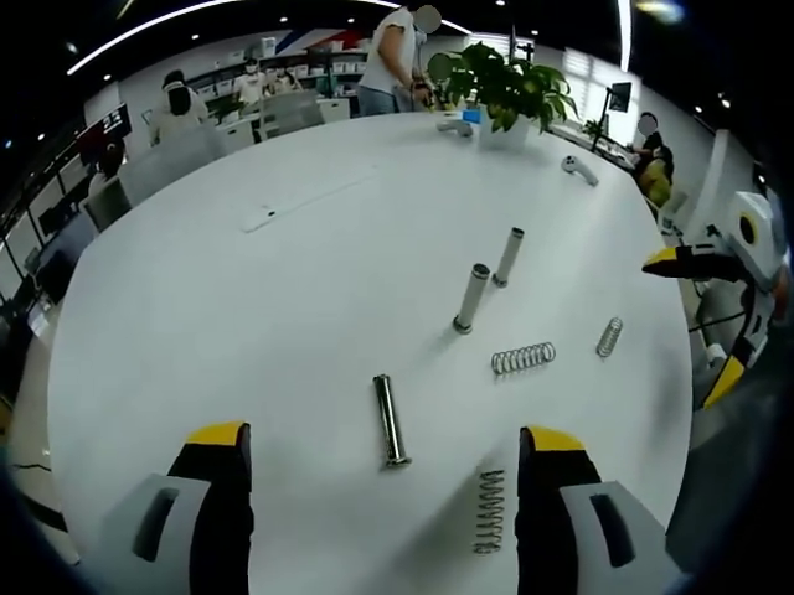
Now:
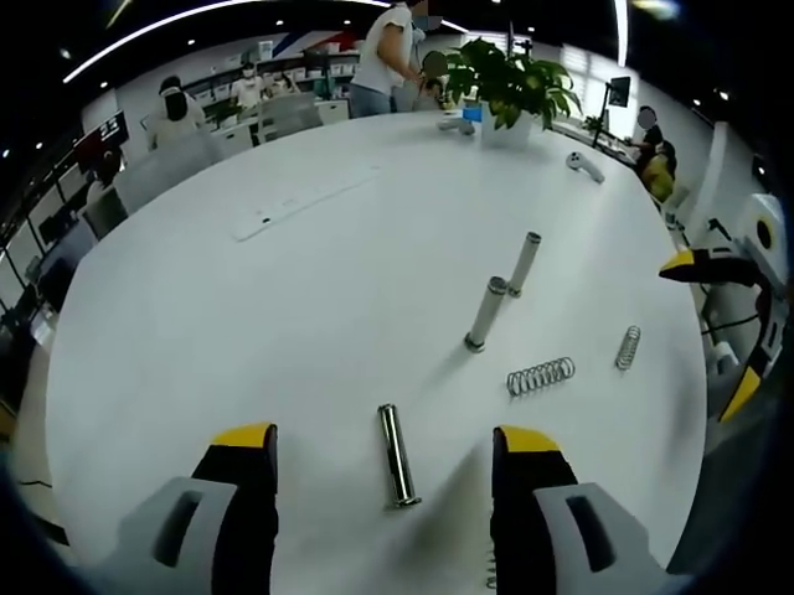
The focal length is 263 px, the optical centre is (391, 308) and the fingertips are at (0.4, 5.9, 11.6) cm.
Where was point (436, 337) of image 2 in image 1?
[425, 321]
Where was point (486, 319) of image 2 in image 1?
[472, 303]
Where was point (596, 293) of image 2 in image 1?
[580, 287]
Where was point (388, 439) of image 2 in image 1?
[383, 404]
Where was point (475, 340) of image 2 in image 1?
[463, 322]
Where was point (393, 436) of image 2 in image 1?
[387, 402]
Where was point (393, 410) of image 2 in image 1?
[387, 380]
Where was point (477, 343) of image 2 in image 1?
[464, 326]
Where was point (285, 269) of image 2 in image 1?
[289, 259]
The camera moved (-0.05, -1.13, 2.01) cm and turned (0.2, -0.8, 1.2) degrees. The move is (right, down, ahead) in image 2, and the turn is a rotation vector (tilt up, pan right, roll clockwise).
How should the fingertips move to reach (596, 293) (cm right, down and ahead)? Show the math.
Same point in image 1: (580, 287)
Lens distortion: too large to triangulate
Depth ≈ 21.1 cm
Right of the camera ≈ 21.3 cm
Down from the camera ≈ -1.6 cm
From the fingertips = (right, down, depth) - fingertips = (21.3, -1.6, 21.1) - (0.4, 5.9, 11.6) = (20.9, -7.5, 9.5) cm
Is that point where the fingertips would close? no
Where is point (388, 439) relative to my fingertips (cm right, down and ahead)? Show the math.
Same point in image 1: (383, 404)
Lens distortion: too large to triangulate
Depth ≈ 12.7 cm
Right of the camera ≈ -0.1 cm
Down from the camera ≈ 6.9 cm
From the fingertips = (right, down, depth) - fingertips = (-0.1, 6.9, 12.7) - (0.4, 5.9, 11.6) = (-0.5, 1.0, 1.1) cm
Is that point where the fingertips would close? maybe
